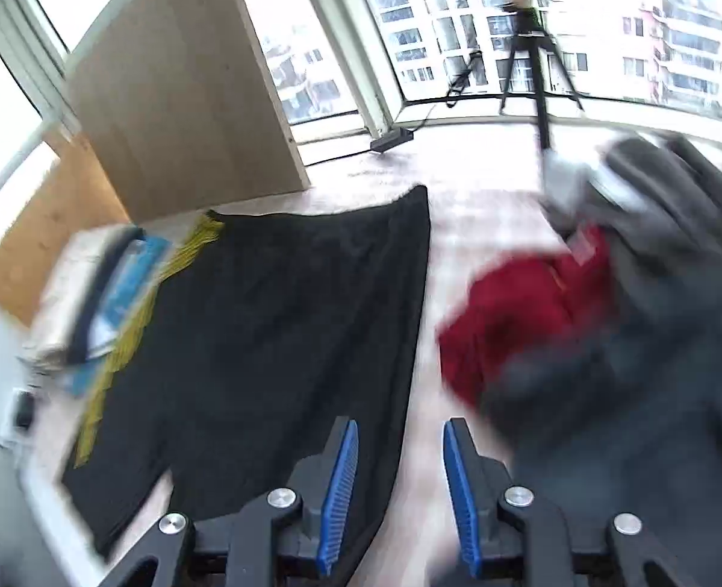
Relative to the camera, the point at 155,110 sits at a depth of 52 cm.
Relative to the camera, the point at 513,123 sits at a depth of 45 cm.
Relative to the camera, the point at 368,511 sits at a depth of 24 cm.
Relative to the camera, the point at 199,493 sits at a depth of 29 cm.
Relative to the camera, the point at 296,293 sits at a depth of 37 cm.
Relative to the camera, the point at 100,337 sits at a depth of 48 cm.
